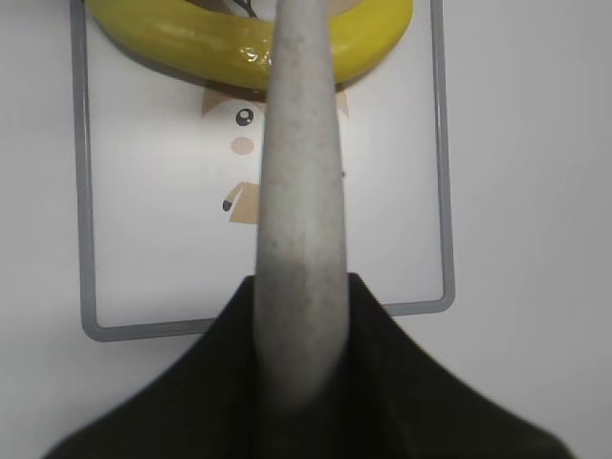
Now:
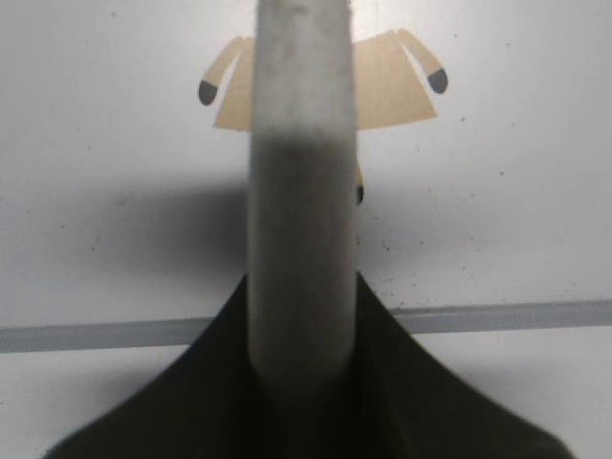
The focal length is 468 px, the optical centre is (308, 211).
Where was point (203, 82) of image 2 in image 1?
[225, 201]
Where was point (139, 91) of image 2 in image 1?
[194, 204]
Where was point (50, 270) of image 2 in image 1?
[139, 294]
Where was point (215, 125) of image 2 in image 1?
[230, 220]
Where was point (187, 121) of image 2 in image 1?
[217, 218]
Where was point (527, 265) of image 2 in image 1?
[375, 284]
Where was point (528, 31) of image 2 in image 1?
[366, 181]
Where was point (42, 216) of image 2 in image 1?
[138, 266]
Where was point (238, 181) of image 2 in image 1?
[240, 246]
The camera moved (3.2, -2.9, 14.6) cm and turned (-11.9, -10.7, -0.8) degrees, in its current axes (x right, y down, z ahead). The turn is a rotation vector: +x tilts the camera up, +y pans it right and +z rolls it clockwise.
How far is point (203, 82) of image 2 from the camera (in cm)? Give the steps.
Match in image 1: (225, 201)
Lens distortion: small
With the camera's turn undone = (225, 201) rotated by (11.9, 10.7, 0.8) degrees = (313, 102)
Parallax in x = 313 − 203 = 110 px
Pixels from centre = 313 − 308 = 5 px
Depth = (focal length × move right − pixels from centre × move ahead) / parallax = (468 × 3.2 − 5 × 14.6) / 110 = (1497.6 − 73) / 110 = 1424.6 / 110 = 13.0 cm
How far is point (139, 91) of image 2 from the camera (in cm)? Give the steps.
Match in image 1: (194, 204)
Lens distortion: small
With the camera's turn undone = (194, 204) rotated by (11.9, 10.7, 0.8) degrees = (283, 105)
Parallax in x = 283 − 139 = 144 px
Pixels from centre = 283 − 308 = -25 px
Depth = (focal length × move right − pixels from centre × move ahead) / parallax = (468 × 3.2 − (-25) × 14.6) / 144 = (1497.6 − (-365)) / 144 = 1862.6 / 144 = 12.9 cm
